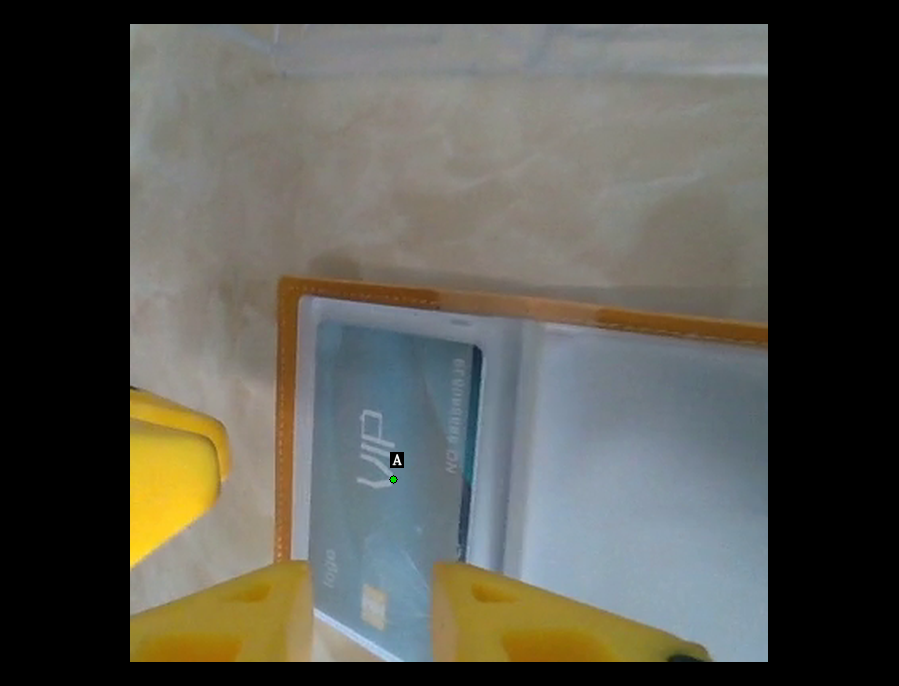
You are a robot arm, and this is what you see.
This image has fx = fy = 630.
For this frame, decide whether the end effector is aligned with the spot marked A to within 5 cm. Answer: Yes.
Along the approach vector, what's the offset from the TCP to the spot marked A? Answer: The approach depth from the fingertips to the spot marked A is about 6.3 cm.
